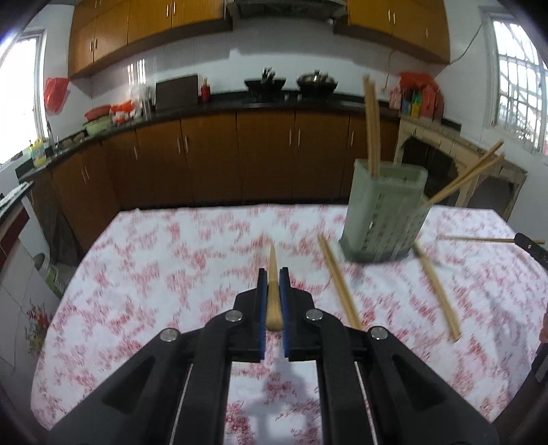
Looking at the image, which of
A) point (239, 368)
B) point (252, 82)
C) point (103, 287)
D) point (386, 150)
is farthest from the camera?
point (386, 150)

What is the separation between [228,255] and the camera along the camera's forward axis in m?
0.323

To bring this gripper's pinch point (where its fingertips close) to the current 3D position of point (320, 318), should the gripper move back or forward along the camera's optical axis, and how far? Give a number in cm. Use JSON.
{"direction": "back", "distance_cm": 5.8}

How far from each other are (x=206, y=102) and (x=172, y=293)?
1.774m

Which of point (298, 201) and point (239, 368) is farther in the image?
point (298, 201)

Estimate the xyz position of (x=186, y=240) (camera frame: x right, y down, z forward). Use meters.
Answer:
(-0.153, 0.030, 0.350)

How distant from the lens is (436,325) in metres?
0.202

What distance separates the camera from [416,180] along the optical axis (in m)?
0.281

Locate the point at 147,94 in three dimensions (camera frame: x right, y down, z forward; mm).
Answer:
(-1170, -1198, 1418)

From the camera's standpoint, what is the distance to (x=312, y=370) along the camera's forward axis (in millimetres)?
181

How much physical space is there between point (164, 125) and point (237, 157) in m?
0.575

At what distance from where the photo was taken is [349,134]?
1.299 metres

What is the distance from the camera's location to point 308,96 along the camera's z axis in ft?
4.512

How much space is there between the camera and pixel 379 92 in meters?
1.558

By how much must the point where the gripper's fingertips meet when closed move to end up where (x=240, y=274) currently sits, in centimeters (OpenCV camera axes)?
(-4.6, 3.8, 16.3)

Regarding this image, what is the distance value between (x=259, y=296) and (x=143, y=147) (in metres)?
1.597

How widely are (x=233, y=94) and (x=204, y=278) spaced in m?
1.763

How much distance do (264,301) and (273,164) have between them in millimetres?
1405

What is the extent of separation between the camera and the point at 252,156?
1.378 meters

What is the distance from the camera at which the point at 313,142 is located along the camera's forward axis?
133.7cm

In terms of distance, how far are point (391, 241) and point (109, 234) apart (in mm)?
541

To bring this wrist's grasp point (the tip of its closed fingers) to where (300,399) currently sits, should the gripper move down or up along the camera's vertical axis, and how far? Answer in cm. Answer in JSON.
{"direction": "down", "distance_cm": 14.2}

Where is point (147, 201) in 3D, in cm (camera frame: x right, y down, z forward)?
(-104.3, -18.2, 151.8)

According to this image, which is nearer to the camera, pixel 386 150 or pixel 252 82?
pixel 252 82

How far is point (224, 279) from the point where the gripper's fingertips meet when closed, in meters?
0.175

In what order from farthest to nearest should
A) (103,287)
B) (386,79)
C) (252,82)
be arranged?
1. (386,79)
2. (252,82)
3. (103,287)

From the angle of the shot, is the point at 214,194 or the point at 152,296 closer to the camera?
the point at 152,296
